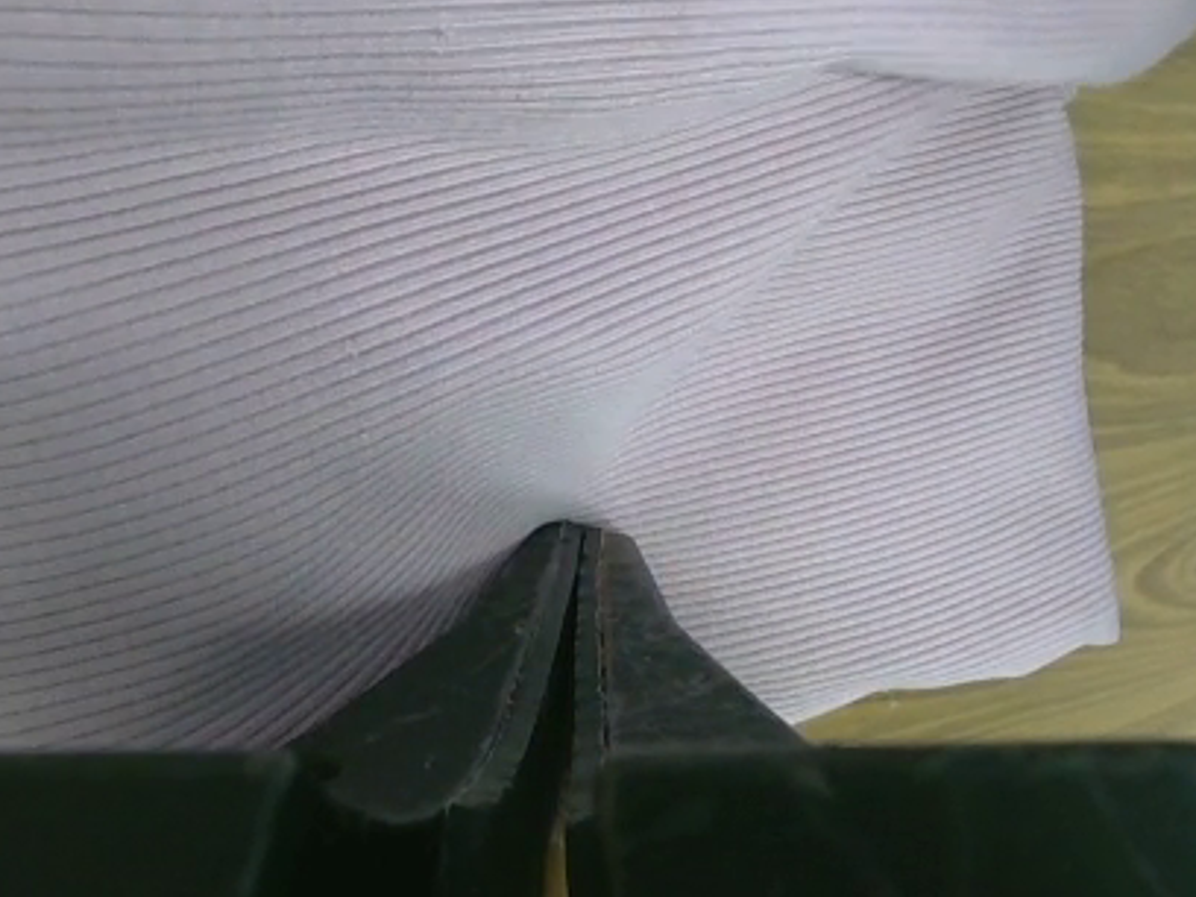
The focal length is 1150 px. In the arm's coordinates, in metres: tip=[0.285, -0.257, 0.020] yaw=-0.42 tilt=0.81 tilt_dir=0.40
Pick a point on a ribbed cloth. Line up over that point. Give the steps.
Ribbed cloth: at (282, 153)
Spot straight below the gripper: (581, 551)
Error right in the picture: about -0.035 m
Error up in the picture: about 0.053 m
Picture right, in the arm's axes = (cos(yaw), sin(yaw)) = (cos(-0.42), sin(-0.42)) = (0.913, -0.408)
Picture up, in the arm's axes = (-sin(yaw), cos(yaw)) = (0.408, 0.913)
Move = error right * picture right + error up * picture up = -0.035 * (0.913, -0.408) + 0.053 * (0.408, 0.913) = (-0.010, 0.063) m
Goal = tip + move = (0.285, -0.257) + (-0.010, 0.063) = (0.275, -0.194) m
Distance to move = sqrt((-0.010)^2 + 0.063^2) = 0.064 m
Lined up before moving (within 0.02 m)? 0.064 >= 0.02, so no
